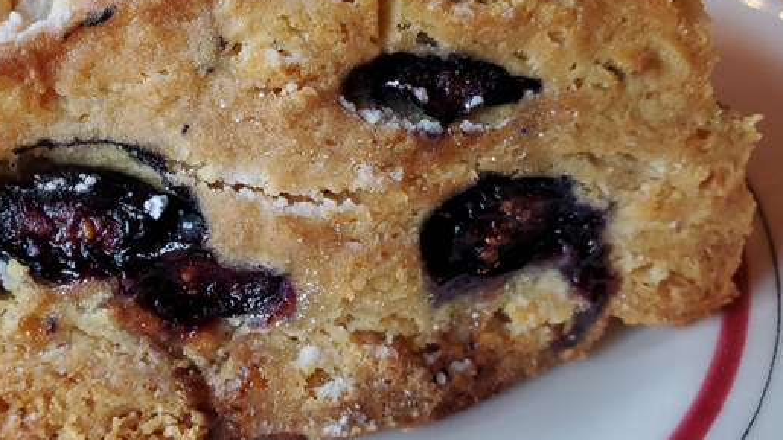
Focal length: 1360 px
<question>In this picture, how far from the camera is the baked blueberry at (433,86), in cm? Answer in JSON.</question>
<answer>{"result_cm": 11.0}</answer>
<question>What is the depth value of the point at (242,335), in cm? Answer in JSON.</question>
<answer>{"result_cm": 11.7}</answer>
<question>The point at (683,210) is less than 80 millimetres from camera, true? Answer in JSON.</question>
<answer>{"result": false}</answer>
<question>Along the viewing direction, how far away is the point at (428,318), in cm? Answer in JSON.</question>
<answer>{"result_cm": 12.0}</answer>
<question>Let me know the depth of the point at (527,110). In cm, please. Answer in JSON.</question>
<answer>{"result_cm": 11.2}</answer>
